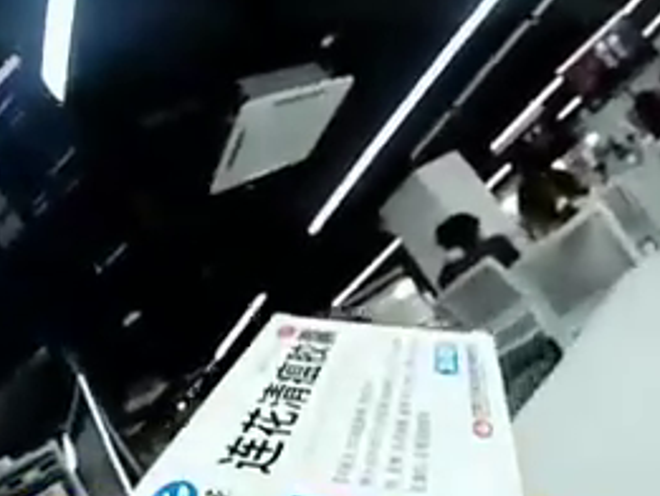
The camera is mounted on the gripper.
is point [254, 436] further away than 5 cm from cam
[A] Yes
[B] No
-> A
